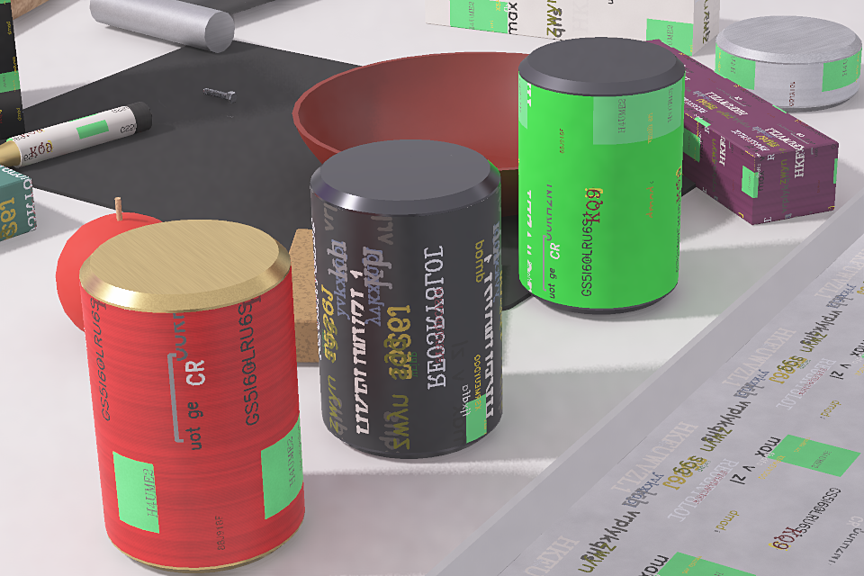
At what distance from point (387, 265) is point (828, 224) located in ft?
1.088

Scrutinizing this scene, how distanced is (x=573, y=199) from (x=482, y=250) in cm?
12.4

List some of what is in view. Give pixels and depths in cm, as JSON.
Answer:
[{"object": "marker", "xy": [76, 135], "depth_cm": 109.0}]

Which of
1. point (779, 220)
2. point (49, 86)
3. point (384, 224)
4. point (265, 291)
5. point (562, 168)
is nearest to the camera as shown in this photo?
point (265, 291)

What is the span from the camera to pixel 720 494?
2.109 m

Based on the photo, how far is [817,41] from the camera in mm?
1146

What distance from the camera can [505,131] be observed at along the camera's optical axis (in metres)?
1.084

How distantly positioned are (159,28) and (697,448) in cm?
109.8

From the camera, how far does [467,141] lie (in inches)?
42.60

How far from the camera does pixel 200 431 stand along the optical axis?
0.678 m

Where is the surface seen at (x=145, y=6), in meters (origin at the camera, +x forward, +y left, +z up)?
(1.280, 0.186, 0.183)

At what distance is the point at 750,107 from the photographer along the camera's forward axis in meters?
1.037

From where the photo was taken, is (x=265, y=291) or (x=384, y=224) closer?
(x=265, y=291)

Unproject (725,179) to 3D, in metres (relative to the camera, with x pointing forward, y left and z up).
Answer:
(1.003, -0.150, 0.055)

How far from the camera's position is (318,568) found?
707 millimetres

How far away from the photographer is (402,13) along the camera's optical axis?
1.338m

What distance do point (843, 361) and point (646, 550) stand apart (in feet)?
1.655

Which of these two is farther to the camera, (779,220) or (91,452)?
(779,220)
